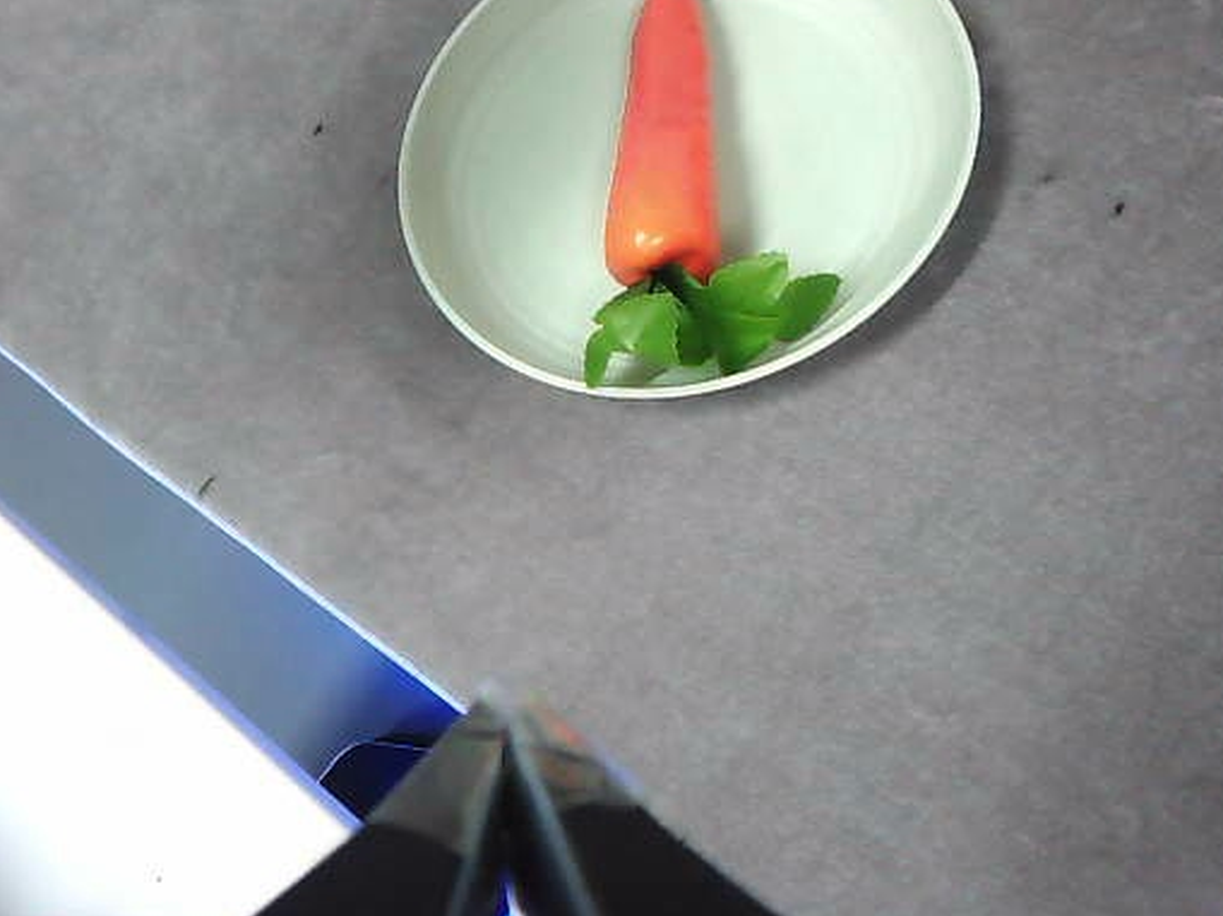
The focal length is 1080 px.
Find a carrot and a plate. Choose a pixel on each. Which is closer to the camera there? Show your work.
Carrot: at (664, 217), depth: about 35.0 cm
Plate: at (844, 61), depth: about 38.7 cm
Compare the depths: 35.0 < 38.7
Answer: carrot
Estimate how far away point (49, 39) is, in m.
0.513
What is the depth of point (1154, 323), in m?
0.336
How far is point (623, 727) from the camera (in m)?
0.344
